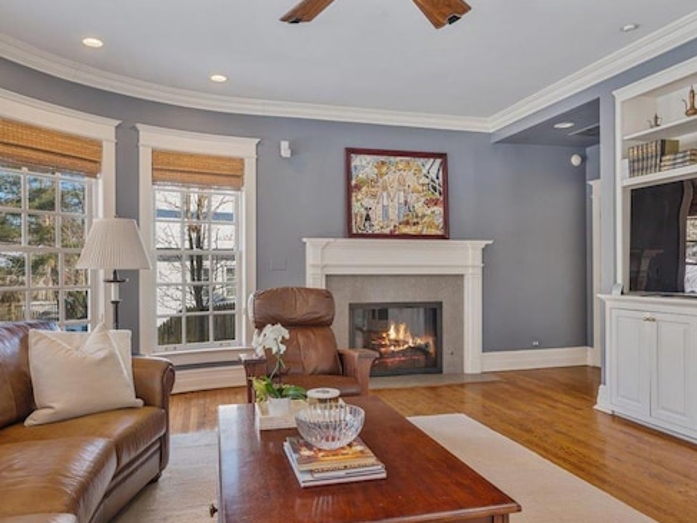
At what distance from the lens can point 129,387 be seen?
2.62m

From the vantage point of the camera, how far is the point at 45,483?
1.67 metres

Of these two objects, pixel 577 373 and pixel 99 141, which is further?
pixel 577 373

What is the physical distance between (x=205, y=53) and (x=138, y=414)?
2.78 m

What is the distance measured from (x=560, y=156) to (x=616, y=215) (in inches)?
83.9

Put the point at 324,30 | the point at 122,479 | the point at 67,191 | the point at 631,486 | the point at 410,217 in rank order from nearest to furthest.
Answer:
the point at 122,479, the point at 631,486, the point at 324,30, the point at 67,191, the point at 410,217

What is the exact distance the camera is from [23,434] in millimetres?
2181

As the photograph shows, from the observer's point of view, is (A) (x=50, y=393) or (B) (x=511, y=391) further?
(B) (x=511, y=391)

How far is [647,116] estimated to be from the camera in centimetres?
421

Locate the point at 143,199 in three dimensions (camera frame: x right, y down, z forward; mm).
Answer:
(-1857, -556, 4741)

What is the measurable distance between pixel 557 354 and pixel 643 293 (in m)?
2.28

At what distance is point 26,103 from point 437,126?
386cm

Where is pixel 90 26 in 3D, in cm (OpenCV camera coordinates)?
(-174, -158, 355)

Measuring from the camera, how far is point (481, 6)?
10.9 ft

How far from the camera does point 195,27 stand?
3594 mm

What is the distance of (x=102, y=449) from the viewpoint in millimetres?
2036

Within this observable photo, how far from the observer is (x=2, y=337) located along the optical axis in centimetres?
247

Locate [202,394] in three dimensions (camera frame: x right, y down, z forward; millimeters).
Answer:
(-1351, 1233, 4802)

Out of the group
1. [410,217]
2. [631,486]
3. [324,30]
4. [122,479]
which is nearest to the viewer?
[122,479]

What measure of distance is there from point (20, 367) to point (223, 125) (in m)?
3.26

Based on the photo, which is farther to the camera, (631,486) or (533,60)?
(533,60)

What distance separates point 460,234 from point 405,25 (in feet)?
8.94

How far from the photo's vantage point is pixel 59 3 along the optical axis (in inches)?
128
